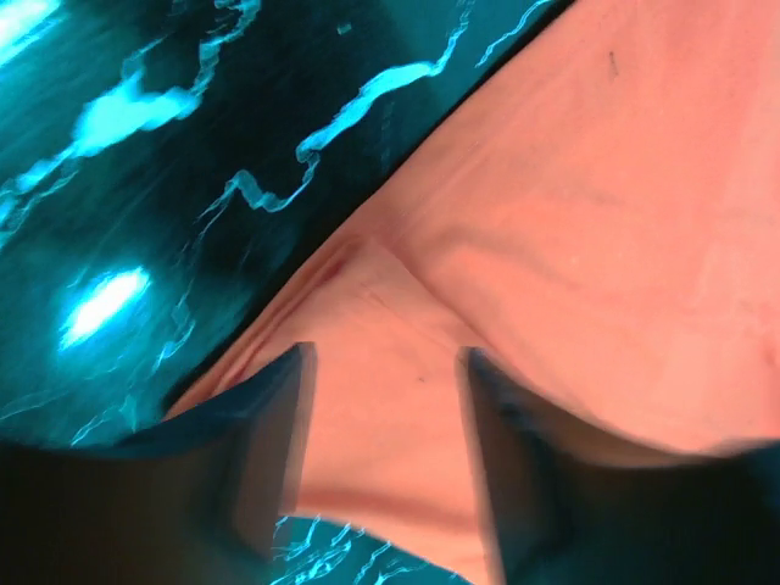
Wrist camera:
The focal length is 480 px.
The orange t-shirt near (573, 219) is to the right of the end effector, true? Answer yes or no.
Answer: yes
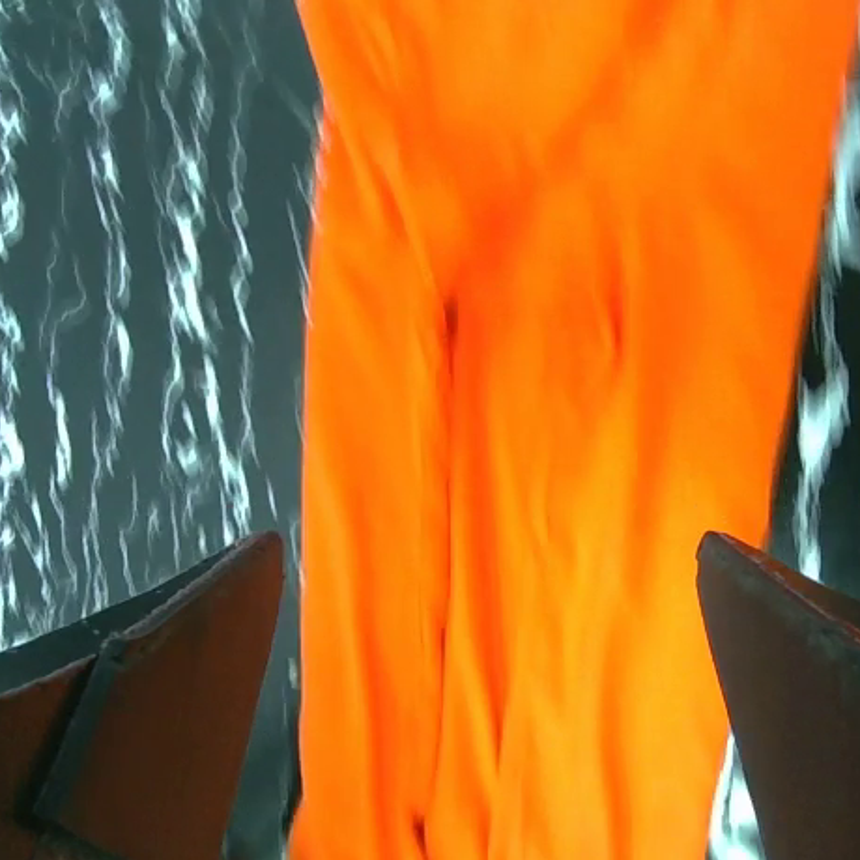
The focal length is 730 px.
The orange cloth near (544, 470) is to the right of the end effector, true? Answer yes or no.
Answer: yes
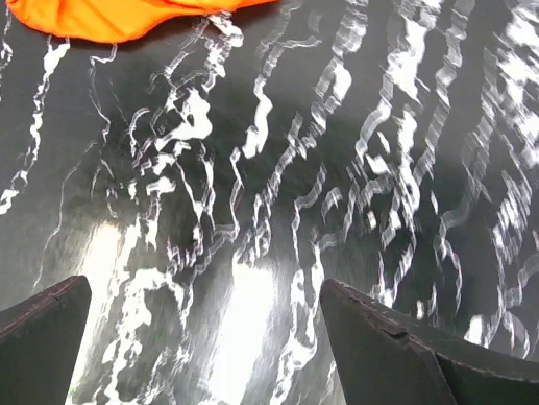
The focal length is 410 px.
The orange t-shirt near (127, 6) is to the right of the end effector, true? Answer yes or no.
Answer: no
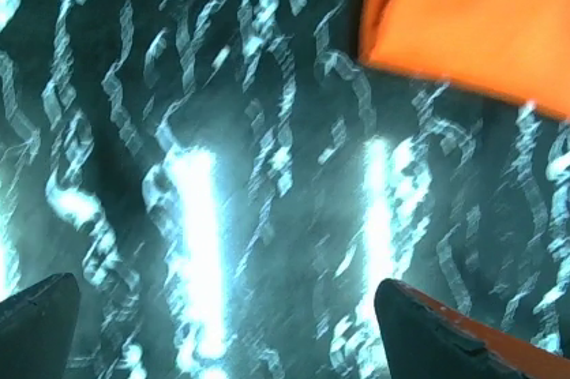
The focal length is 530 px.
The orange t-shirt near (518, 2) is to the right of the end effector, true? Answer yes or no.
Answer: yes
